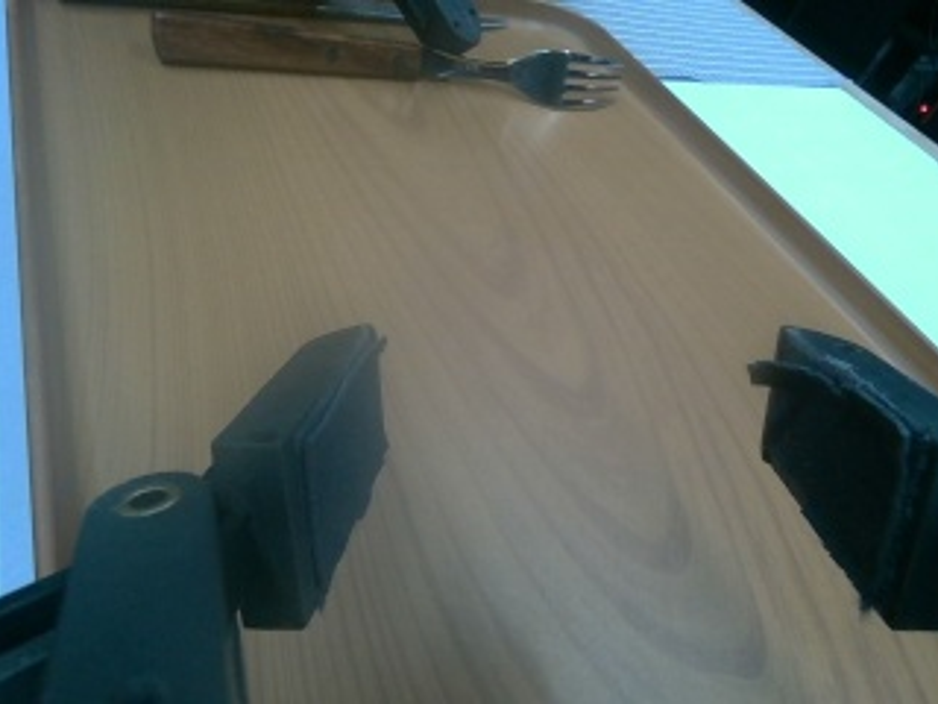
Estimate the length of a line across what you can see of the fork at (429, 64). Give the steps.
True size: about 20.8 cm
Endpoints: (154, 33), (617, 86)
Apparent size = sqrt((617 - 154)^2 + (86 - 33)^2) = 466 px
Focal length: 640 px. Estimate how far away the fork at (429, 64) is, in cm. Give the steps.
Distance from the camera = focal length * true size / apparent size = 640 * 20.8 / 466 = 28.6 cm
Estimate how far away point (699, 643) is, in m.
0.144
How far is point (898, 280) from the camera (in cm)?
29.3
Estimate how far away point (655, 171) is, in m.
0.282
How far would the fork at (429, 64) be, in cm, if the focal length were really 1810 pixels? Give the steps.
Distance from the camera = focal length * true size / apparent size = 1810 * 20.8 / 466 = 80.8 cm
